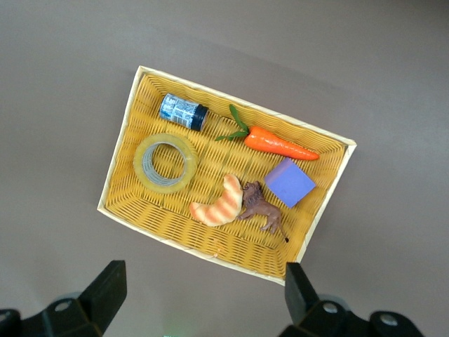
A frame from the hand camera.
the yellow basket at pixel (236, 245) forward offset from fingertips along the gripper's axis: 36 cm
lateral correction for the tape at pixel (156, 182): left
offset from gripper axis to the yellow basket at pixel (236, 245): 3 cm to the right, 13 cm down
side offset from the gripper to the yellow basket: 3 cm to the right
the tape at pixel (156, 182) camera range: 50 cm
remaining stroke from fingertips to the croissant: 35 cm
